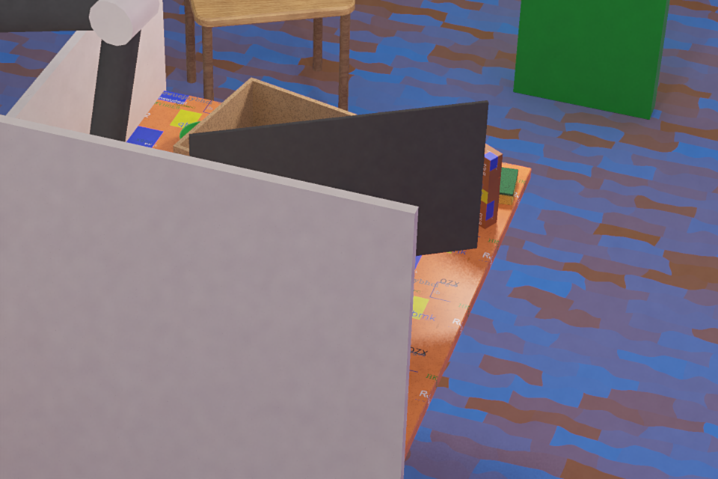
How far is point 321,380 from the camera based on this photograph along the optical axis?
3546 millimetres

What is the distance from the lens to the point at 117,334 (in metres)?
3.65

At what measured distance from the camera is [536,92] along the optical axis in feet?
19.24

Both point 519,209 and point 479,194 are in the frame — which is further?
point 519,209

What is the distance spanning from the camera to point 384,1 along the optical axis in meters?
6.28

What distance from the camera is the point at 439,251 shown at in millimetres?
3939

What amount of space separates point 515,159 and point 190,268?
2.29 meters

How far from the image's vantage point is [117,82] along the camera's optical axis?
3.67 meters

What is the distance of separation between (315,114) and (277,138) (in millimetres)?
586

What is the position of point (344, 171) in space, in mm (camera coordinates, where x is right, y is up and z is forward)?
(-28, 128, 3762)

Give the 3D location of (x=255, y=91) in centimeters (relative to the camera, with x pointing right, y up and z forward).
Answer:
(-22.5, 32.0, 431.3)

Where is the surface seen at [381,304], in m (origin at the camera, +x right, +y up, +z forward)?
(0.039, -0.112, 3.393)

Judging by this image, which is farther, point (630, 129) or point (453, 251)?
point (630, 129)

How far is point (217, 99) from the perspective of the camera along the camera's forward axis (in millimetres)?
5827

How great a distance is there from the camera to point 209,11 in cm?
534.2

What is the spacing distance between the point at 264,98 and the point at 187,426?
34.76 inches

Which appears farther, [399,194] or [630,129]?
[630,129]

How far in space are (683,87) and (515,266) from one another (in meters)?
1.03

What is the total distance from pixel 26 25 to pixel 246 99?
0.73 meters

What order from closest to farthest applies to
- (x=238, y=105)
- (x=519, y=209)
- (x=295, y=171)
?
(x=295, y=171) < (x=238, y=105) < (x=519, y=209)

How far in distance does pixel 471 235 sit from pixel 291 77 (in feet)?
6.87

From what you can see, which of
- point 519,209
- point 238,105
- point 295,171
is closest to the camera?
point 295,171

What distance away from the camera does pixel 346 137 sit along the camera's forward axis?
3713mm
